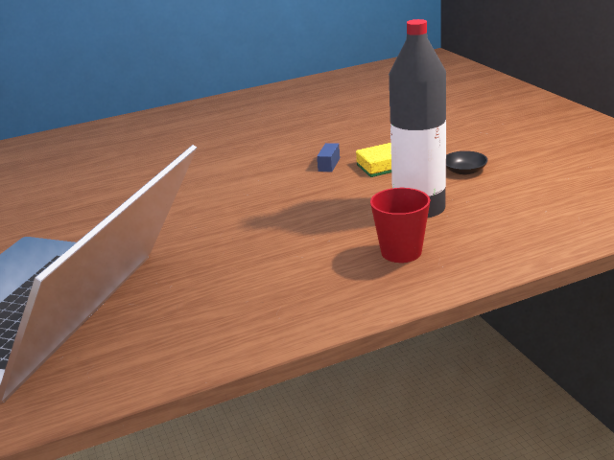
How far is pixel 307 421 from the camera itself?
6.441 feet

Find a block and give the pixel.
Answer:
(328,157)

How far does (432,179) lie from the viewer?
4.035 ft

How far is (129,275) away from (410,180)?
1.523 feet

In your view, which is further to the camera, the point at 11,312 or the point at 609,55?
the point at 609,55

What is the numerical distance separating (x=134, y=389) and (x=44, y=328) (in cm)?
13.0

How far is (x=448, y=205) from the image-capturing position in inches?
50.93

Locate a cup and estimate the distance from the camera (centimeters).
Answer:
(400,227), 110.6 centimeters

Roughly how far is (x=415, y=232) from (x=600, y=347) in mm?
911

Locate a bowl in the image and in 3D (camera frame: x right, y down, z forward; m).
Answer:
(465, 162), at (0.295, -0.126, 1.428)

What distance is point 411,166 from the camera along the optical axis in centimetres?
121.9

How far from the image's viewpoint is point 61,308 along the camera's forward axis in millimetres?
931

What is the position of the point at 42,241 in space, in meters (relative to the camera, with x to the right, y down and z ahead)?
(-0.438, 0.018, 1.274)

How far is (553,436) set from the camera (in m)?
1.848

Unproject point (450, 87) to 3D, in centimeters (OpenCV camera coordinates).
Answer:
(33.9, -33.6, 181.7)

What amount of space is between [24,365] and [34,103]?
0.977m

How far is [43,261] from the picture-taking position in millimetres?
1214

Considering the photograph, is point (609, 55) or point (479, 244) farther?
point (609, 55)

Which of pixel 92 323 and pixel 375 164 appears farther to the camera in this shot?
pixel 375 164

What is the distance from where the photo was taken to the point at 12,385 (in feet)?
3.060

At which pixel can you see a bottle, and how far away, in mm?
[418, 118], 1177 mm
